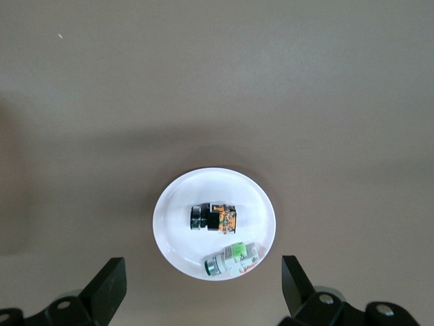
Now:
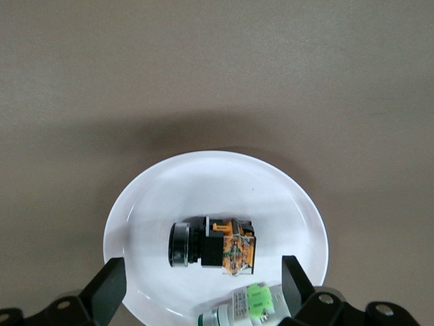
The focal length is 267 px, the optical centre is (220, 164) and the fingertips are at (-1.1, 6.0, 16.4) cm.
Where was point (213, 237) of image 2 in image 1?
[214, 212]
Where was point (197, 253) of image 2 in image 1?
[205, 222]
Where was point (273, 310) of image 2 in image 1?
[246, 254]
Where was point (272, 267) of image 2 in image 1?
[247, 233]
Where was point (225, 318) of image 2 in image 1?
[219, 260]
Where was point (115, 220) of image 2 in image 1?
[160, 204]
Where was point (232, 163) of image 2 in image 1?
[225, 173]
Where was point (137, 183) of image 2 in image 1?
[173, 184]
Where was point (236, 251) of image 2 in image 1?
[226, 221]
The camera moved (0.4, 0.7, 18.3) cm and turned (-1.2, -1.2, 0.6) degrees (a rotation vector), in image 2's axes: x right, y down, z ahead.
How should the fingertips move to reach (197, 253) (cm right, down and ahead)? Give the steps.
Match in image 1: (205, 222)
Lens distortion: small
Without the rotation = (205, 222) rotated by (1.2, 1.2, -0.6) degrees = (211, 216)
Disparity in y = 216 - 253 = -37 px
Pixels from centre = 216 - 164 = 52 px
Depth = (focal length * move down - pixels from centre * move ahead) / disparity = (267 * 0.7 - 52 * 18.3) / (-37) = (186.9 - 951.6) / (-37) = -764.7 / (-37) = 20.7 cm
Right of the camera = (x - centre x) * depth / focal length = (197 - 220) * 20.7 / 267 = -1.8 cm
Down from the camera = (y - centre y) * depth / focal length = (253 - 164) * 20.7 / 267 = 6.9 cm
From the fingertips = (right, down, depth) - fingertips = (-1.8, 6.9, 20.7) - (-1.1, 6.0, 16.4) = (-0.7, 0.9, 4.3) cm
Would the fingertips close on that exact spot? no
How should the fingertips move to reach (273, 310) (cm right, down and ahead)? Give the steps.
Match in image 1: (246, 254)
Lens distortion: small
Without the rotation = (246, 254) rotated by (1.2, 1.2, -0.6) degrees = (252, 248)
Disparity in y = 248 - 310 = -62 px
Pixels from centre = 248 - 164 = 84 px
Depth = (focal length * move down - pixels from centre * move ahead) / disparity = (267 * 0.7 - 84 * 18.3) / (-62) = (186.9 - 1537.2) / (-62) = -1350.3 / (-62) = 21.8 cm
Right of the camera = (x - centre x) * depth / focal length = (273 - 220) * 21.8 / 267 = 4.3 cm
Down from the camera = (y - centre y) * depth / focal length = (310 - 164) * 21.8 / 267 = 11.9 cm
From the fingertips = (right, down, depth) - fingertips = (4.3, 11.9, 21.8) - (-1.1, 6.0, 16.4) = (5.4, 5.9, 5.4) cm
Would the fingertips close on that exact spot? no
